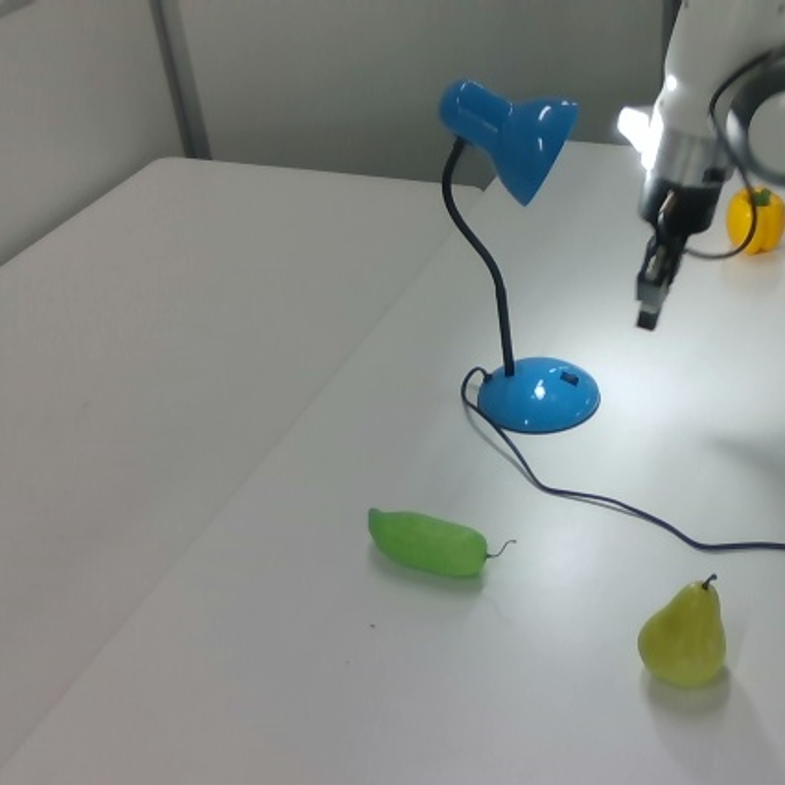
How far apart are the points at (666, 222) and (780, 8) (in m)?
0.212
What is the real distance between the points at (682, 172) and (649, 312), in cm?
17.0
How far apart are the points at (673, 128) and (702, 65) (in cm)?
6.3
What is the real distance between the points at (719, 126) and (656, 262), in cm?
14.3
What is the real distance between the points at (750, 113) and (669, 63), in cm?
12.7
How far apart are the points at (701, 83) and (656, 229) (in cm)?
14.8
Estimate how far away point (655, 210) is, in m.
1.061
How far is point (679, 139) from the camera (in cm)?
100.3
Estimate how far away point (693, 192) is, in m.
1.043
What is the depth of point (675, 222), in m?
1.057
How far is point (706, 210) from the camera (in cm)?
105.6
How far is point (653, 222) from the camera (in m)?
1.067
